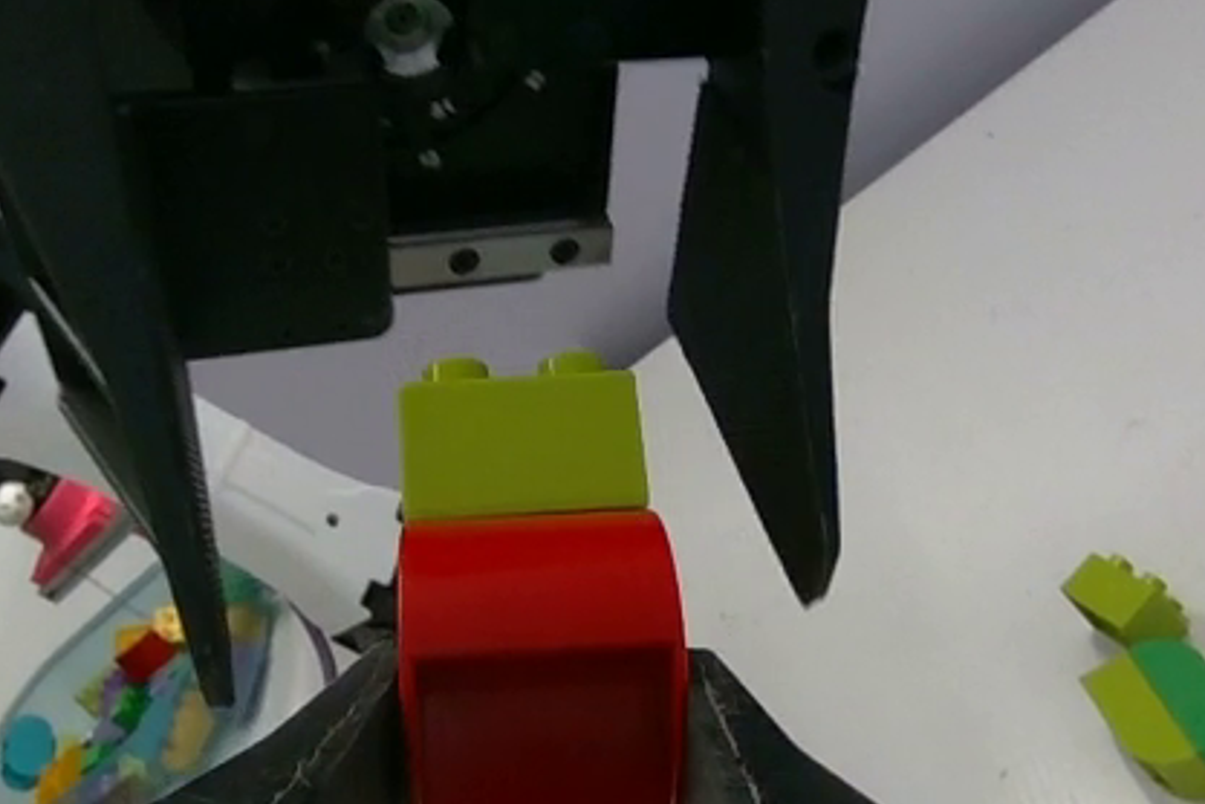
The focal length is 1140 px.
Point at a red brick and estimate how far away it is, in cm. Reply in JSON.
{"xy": [541, 660], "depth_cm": 12.6}
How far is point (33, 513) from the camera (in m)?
1.407
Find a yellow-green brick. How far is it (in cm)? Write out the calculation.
Location: (521, 441)
Edge pixels: (402, 443), (638, 430)
Size in pixels = √((638 - 402)² + (443 - 430)²) = 236 px
Actual size ≈ 3.0 cm
Distance = focal length · actual size / size in pixels = 1140 · 3.0 / 236 = 14.5 cm
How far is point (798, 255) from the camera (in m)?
0.168
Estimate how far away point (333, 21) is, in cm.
17.7
